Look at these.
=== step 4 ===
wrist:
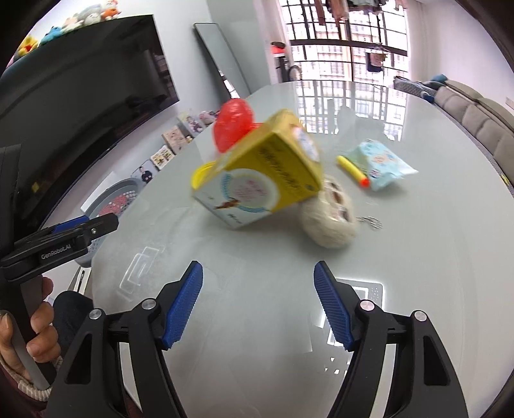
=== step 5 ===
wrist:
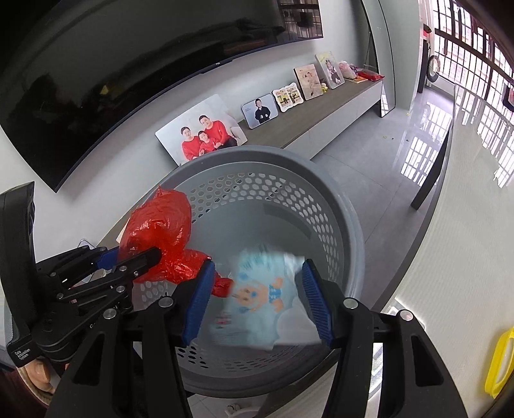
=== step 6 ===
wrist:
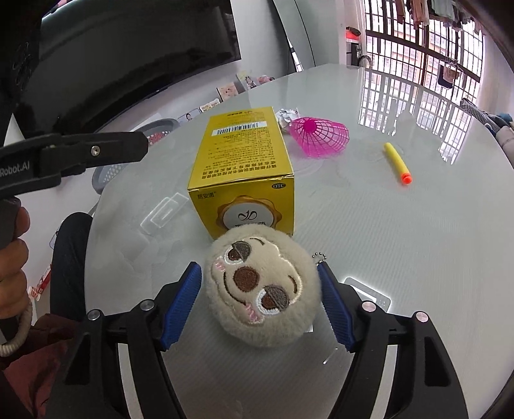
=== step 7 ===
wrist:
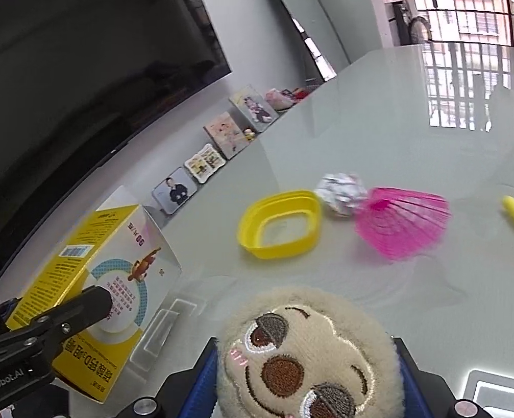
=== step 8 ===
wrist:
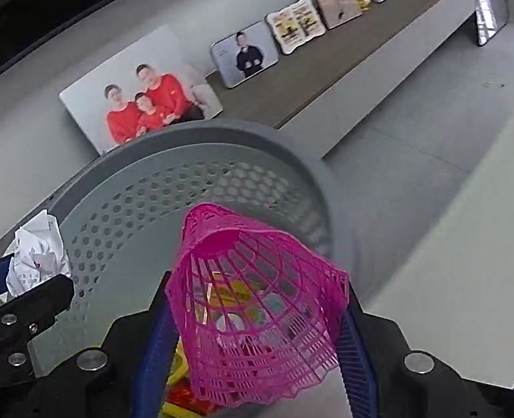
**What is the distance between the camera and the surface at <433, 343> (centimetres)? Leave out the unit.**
16.6

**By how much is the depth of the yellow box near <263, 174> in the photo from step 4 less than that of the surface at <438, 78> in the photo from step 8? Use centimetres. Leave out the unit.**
127.0

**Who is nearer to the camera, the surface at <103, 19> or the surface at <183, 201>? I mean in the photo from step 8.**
surface at <183, 201>

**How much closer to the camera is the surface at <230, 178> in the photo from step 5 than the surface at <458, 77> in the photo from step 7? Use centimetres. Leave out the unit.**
22.3

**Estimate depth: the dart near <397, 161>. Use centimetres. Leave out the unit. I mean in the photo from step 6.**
18.7

